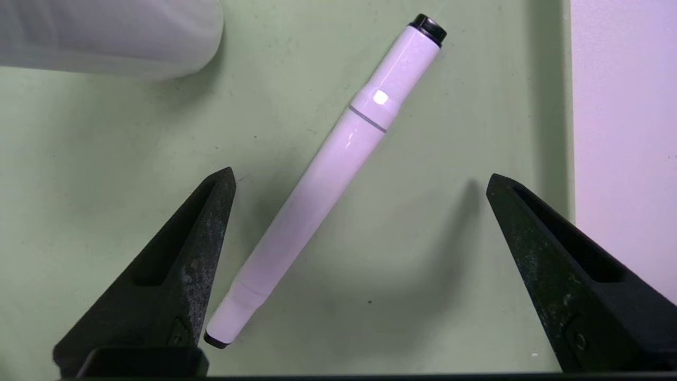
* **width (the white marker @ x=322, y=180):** 15 millimetres
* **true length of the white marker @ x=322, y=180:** 152 millimetres
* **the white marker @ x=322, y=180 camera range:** 122 millimetres
